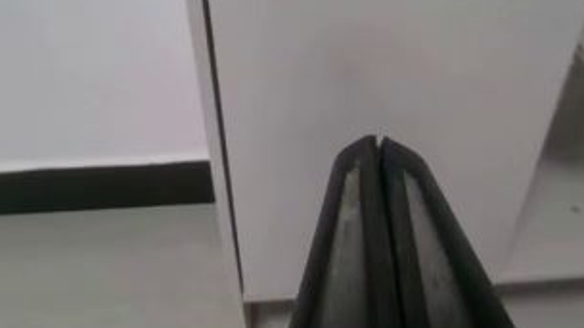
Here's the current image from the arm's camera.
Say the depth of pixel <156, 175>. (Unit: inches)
I'd say 30.3 in.

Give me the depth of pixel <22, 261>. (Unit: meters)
Roughly 0.746 m.

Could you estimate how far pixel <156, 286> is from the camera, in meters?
The camera is 0.715 m from pixel <156, 286>.

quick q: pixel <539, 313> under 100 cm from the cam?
yes

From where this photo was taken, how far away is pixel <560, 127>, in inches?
It's roughly 27.6 in from the lens.

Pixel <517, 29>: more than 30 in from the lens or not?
no

